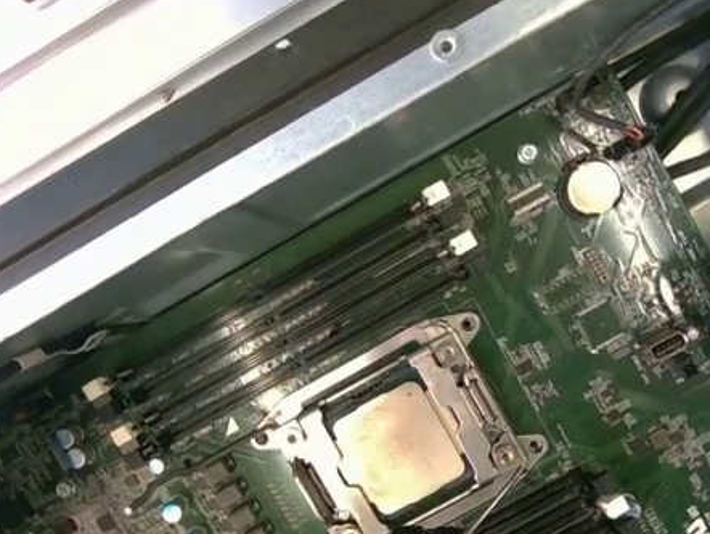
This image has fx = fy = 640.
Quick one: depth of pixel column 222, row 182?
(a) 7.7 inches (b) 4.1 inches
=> b
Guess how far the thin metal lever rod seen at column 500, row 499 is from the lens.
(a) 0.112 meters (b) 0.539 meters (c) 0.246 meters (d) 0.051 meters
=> c
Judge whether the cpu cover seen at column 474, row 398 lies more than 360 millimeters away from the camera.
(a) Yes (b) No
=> b
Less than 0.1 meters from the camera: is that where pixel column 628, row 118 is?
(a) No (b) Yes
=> a
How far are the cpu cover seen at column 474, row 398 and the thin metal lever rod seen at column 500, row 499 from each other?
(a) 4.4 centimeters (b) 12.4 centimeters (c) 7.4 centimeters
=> a
